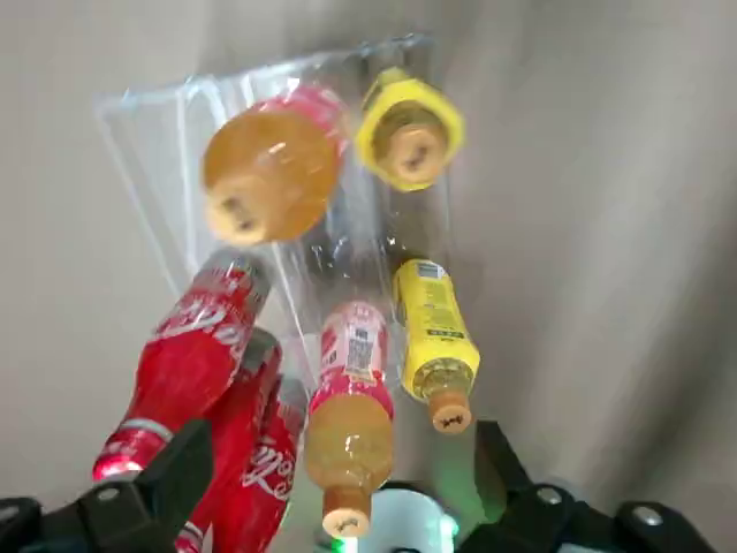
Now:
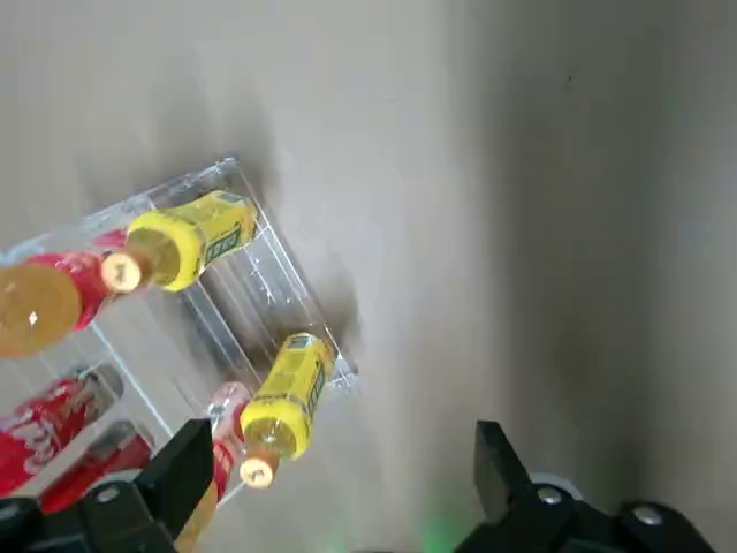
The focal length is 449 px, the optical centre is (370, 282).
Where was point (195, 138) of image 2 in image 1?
out of view
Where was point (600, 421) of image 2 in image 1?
[667, 399]
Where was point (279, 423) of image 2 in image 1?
[464, 365]
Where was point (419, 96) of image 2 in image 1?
[666, 26]
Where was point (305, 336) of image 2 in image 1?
[433, 266]
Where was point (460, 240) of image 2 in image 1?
[628, 201]
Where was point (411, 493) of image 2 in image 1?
[465, 436]
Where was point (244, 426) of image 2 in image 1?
[422, 362]
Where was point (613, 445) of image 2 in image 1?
[666, 422]
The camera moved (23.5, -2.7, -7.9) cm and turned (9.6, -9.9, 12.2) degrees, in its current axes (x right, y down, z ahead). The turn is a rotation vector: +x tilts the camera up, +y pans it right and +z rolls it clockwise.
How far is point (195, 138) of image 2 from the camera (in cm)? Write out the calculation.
Same point in image 1: out of view, so can't triangulate
Depth by eye ≈ 50.5 cm
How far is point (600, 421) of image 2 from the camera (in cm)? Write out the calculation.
Same point in image 1: (667, 399)
Lens distortion: small
Corrected for the turn = (667, 399) rotated by (-9.6, 9.9, -12.2) degrees = (847, 418)
Parallax in x = 847 - 600 = 247 px
Pixels from centre = 847 - 370 = 477 px
Depth = (focal length * move right - pixels from centre * move ahead) / parallax = (449 * 23.5 - 477 * (-7.9)) / 247 = (10551.5 - (-3768.3)) / 247 = 14319.8 / 247 = 58.0 cm
